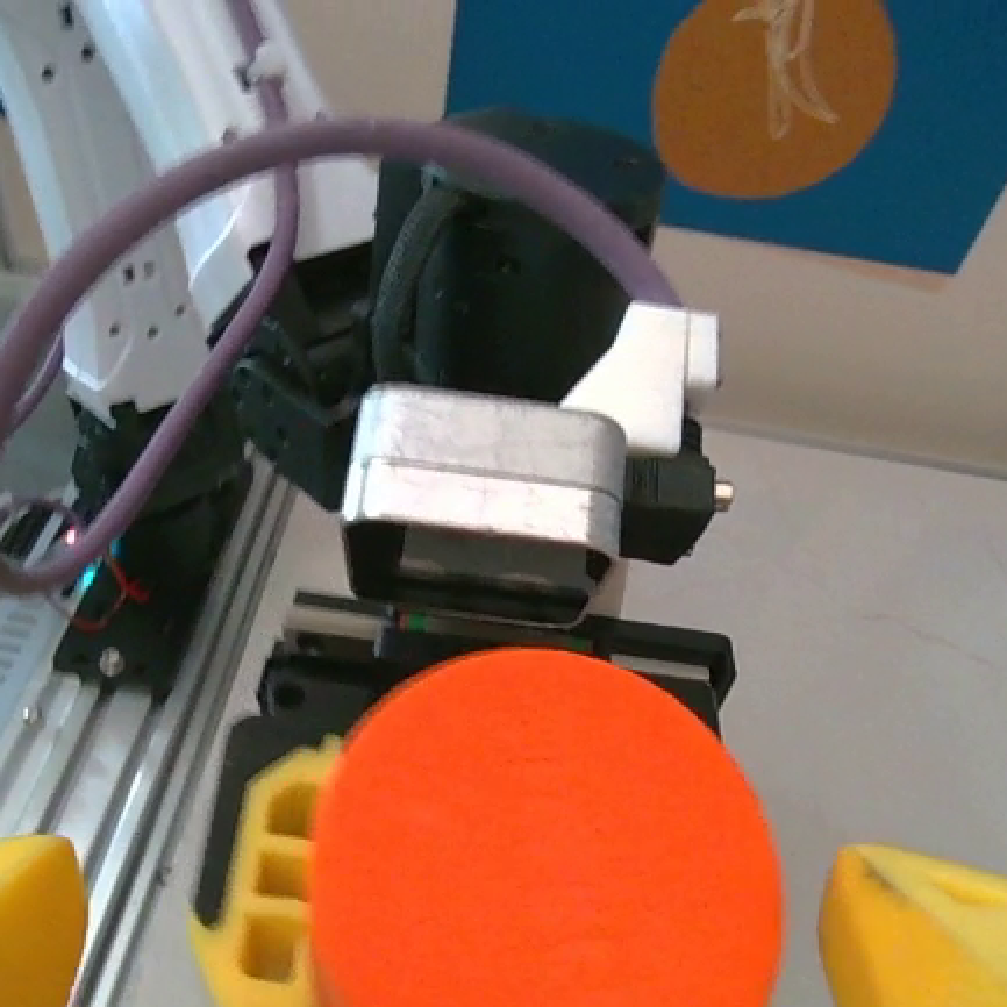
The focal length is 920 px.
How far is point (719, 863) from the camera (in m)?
0.09
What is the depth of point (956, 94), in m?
0.62
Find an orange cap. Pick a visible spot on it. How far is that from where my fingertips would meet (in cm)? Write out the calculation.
Where the fingertips would meet: at (455, 885), depth ~ 9.4 cm
Orange cap: at (545, 884), depth ~ 9.2 cm
Ahead = object depth - fingertip depth = 9.2 - 9.4 = -0.2 cm
Right of the fingertips ~ 0.9 cm
Down from the fingertips ~ -0.1 cm
Total distance = sqrt(ahead**2 + right**2 + down**2) = sqrt((-0.2)**2 + 0.9**2 + (-0.1)**2) = 0.9 cm
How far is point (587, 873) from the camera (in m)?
0.09
